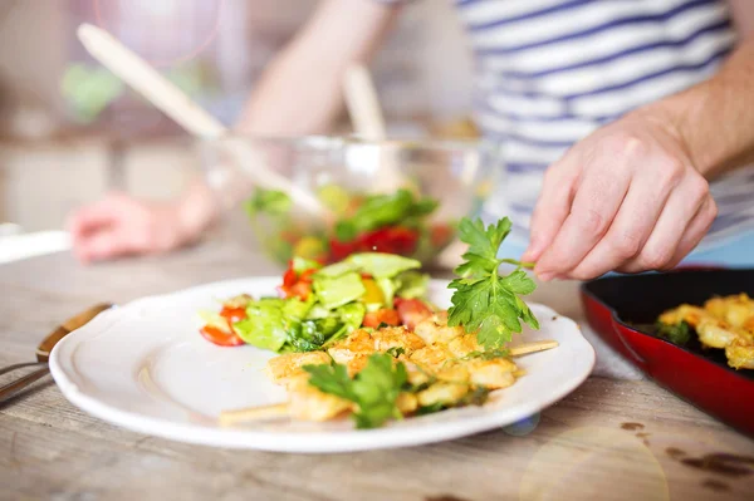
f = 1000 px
What is the length of the white plate @ [213, 379] at its widest or tallest, whichever is longer? No need to be exact. Write numbers in words.
Two hundred sixty-six millimetres.

Could you tell me the width of the parsley sprig @ [489, 288]? No need to be exact. Write numbers in words.
Forty-five millimetres.

Of the two, the glass salad bowl @ [351, 193] and the grilled chicken piece @ [375, 343], which is closest to the camera?
The grilled chicken piece.

Tell me the actual length of the glass salad bowl @ [351, 193]. No need to be exact. Write numbers in words.
Two hundred twenty-five millimetres.

